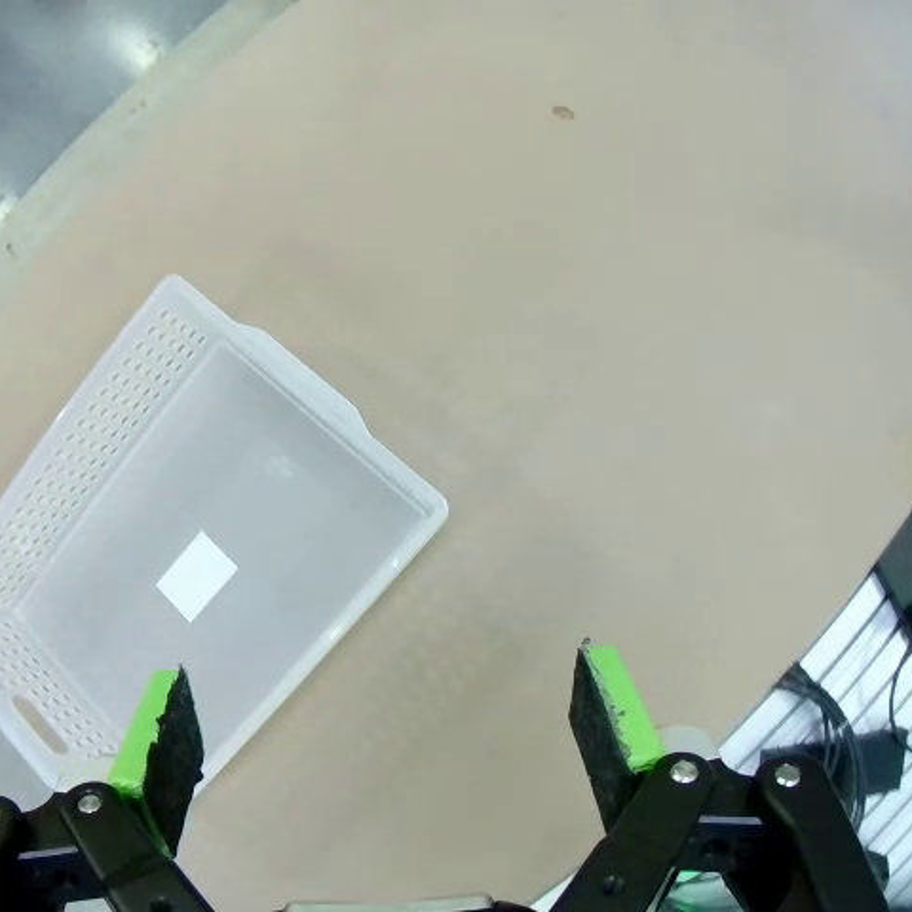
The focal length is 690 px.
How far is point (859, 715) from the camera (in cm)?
44.9
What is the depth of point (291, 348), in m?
0.435
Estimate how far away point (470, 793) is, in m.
0.383
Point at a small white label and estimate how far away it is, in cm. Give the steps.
Pixel: (194, 576)
Opposite edges: (176, 559), (216, 595)
Span in pixels = sqrt((216 - 176)^2 + (595 - 559)^2) = 54 px
Physical span: about 3.6 cm
Depth = focal length * physical span / span in pixels = 690 * 3.6 / 54 = 46.0 cm
